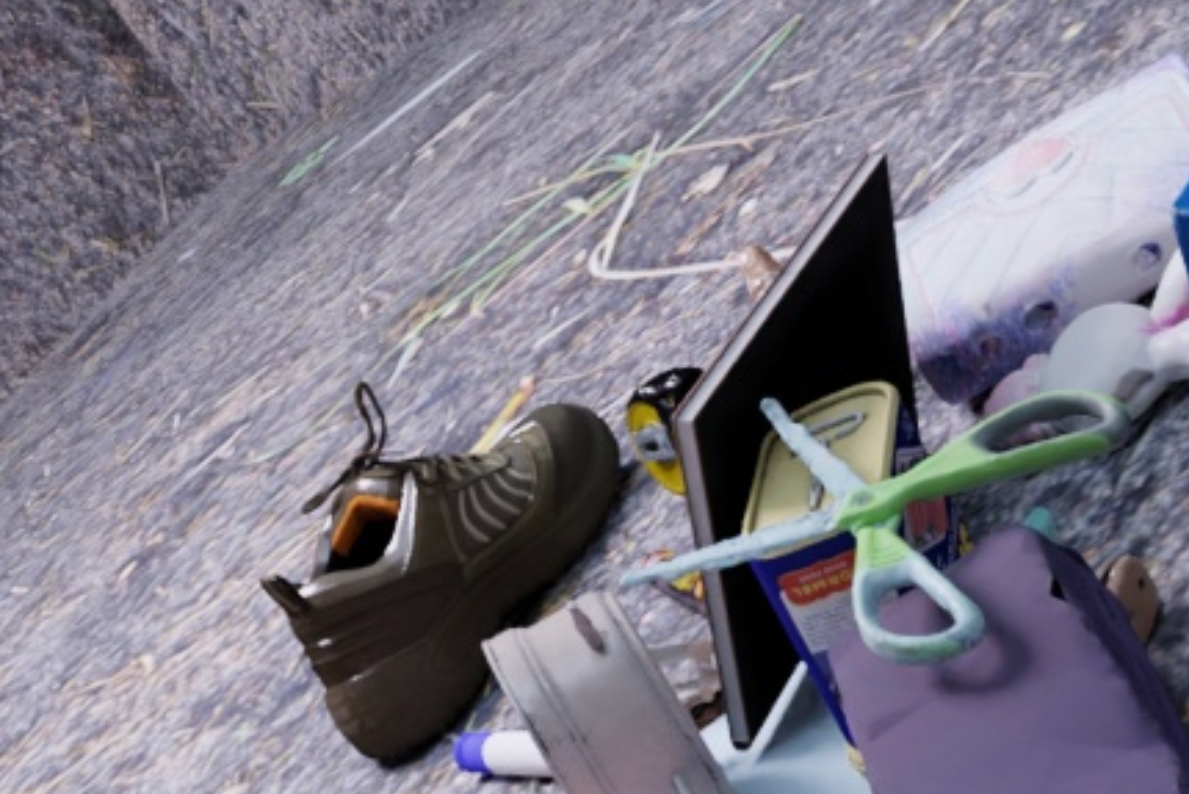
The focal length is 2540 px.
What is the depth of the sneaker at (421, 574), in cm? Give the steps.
Edges: (594, 411), (351, 747)
Actual span across the line of sight ≈ 20.4 cm
Apparent span = √((594 - 351)² + (747 - 411)²) = 415 px
Depth = focal length · actual span / apparent span = 2540 · 20.4 / 415 = 124.9 cm
